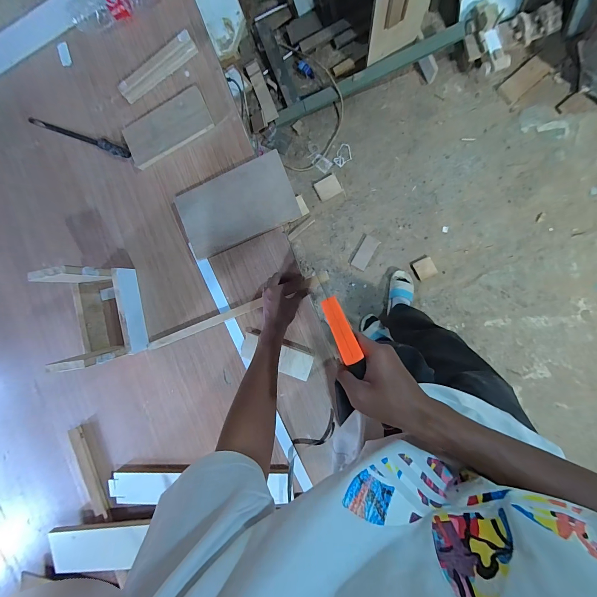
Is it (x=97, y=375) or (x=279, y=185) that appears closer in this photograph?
(x=279, y=185)

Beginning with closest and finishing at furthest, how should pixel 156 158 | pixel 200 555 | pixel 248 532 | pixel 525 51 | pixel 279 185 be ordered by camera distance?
pixel 200 555
pixel 248 532
pixel 279 185
pixel 156 158
pixel 525 51

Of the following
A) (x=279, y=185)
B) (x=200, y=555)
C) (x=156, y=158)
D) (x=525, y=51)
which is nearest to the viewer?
(x=200, y=555)

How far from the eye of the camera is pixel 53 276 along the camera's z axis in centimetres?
56.1

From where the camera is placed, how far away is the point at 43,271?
1.848ft

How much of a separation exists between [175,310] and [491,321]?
4.196ft

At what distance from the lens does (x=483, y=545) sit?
226mm

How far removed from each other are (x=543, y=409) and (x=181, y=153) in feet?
5.522

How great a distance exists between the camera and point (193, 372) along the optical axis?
2.284 ft

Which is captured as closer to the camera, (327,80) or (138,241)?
(138,241)

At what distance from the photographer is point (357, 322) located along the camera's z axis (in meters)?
1.384

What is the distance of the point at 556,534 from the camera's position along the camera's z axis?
21.3cm

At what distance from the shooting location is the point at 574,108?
3.778ft

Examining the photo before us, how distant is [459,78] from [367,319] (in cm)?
107.6

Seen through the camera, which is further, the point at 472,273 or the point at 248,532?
the point at 472,273

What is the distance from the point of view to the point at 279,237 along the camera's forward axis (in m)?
0.645

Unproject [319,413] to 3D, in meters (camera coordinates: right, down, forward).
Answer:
(0.047, 0.263, 0.660)

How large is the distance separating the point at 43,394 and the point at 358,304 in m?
1.159

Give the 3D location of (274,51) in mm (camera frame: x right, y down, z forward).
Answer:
(-105, -1101, 1284)

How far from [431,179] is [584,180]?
58.1 cm

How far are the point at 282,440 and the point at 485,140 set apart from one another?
1415mm

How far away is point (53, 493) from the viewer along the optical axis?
796mm

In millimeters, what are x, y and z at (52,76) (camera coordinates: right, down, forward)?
(-606, -547, 710)
